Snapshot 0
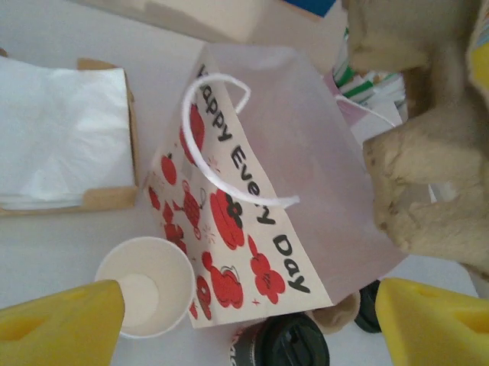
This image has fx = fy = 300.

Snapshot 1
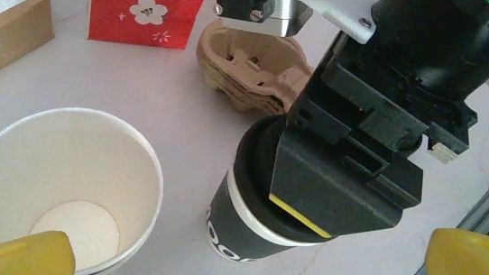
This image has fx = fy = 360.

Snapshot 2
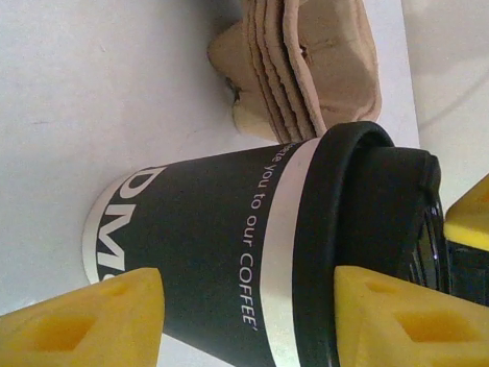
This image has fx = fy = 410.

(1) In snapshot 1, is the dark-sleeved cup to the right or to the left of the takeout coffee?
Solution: right
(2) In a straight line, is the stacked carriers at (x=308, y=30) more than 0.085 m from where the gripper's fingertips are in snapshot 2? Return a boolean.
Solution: True
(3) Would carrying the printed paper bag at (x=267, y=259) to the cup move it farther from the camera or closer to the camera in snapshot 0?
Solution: farther
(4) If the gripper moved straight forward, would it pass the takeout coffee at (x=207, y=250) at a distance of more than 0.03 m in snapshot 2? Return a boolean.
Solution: False
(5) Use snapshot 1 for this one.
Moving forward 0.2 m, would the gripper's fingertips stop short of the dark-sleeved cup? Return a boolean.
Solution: False
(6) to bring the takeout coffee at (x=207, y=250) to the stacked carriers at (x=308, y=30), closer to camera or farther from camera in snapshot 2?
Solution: farther
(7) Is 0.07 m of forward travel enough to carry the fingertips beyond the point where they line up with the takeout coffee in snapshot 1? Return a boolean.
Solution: False
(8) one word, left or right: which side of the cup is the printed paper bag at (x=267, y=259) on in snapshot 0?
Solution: right
